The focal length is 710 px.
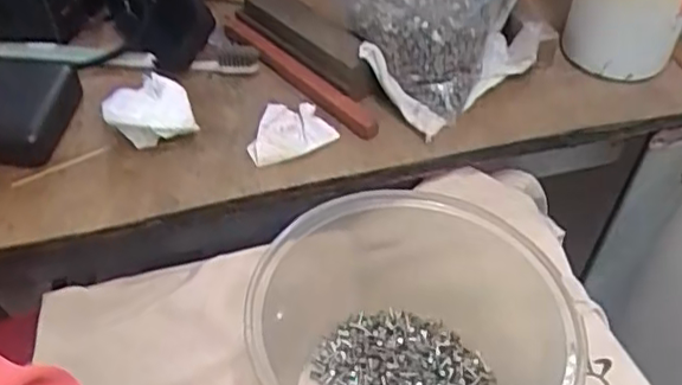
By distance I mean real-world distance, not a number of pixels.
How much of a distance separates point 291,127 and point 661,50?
0.26 m

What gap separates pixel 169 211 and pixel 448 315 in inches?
6.57

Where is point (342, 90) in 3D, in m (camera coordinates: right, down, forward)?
(0.001, -0.065, 0.458)

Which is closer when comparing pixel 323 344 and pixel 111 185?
pixel 323 344

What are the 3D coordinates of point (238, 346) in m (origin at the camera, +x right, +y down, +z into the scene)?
(-0.053, 0.079, 0.367)

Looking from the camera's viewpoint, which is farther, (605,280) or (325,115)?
(605,280)

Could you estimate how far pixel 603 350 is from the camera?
1.287 feet

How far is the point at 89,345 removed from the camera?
0.38 m

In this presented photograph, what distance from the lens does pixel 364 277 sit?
0.40m

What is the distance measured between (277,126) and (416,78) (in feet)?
0.31

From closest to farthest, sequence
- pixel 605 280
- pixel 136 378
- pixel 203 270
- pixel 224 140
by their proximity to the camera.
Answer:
pixel 136 378, pixel 203 270, pixel 224 140, pixel 605 280

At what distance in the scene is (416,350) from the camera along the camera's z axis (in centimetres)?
37.5

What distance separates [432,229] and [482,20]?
0.535ft

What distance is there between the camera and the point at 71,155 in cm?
43.9

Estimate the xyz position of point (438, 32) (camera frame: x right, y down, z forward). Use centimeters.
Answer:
(6.0, -9.8, 43.8)

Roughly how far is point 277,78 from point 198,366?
0.677 feet

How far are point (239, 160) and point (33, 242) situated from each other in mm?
125

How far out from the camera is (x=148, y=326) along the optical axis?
15.05 inches

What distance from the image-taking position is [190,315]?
38.4cm

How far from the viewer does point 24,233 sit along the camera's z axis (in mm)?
390

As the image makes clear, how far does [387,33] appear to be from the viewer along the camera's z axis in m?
0.44

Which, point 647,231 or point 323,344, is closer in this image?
point 323,344

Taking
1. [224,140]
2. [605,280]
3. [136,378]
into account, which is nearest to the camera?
[136,378]
